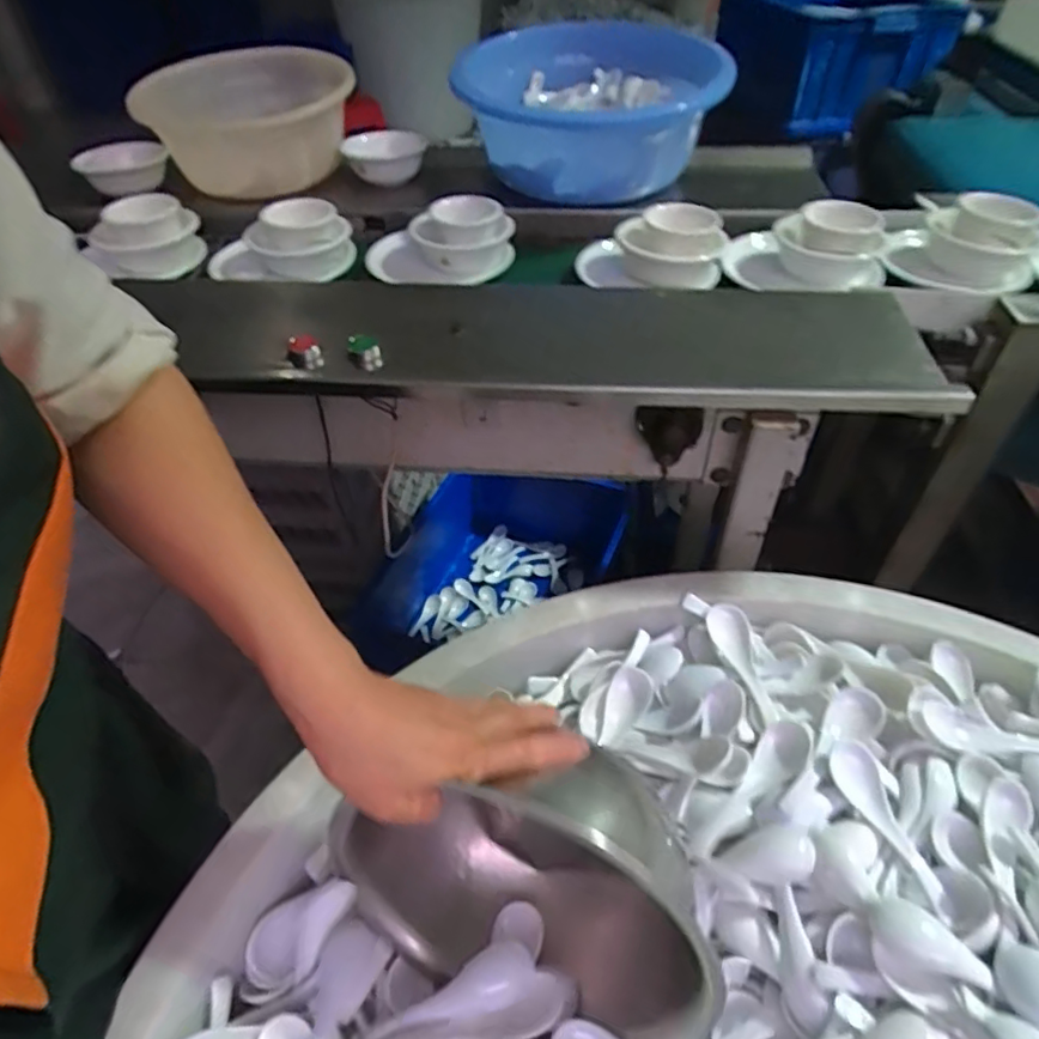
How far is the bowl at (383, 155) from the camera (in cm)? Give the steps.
Endpoints: (340, 147), (427, 147)
True span: about 12.1 cm
Span in pixels = 427 - 340 = 87 px
Focal length: about 680 px
Depth = focal length * true span / span in pixels = 680 * 12.1 / 87 = 94.6 cm
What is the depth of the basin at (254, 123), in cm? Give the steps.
Endpoints: (125, 104), (345, 104)
True span: about 29.0 cm
Span in pixels = 345 - 125 = 220 px
Depth = focal length * true span / span in pixels = 680 * 29.0 / 220 = 89.6 cm
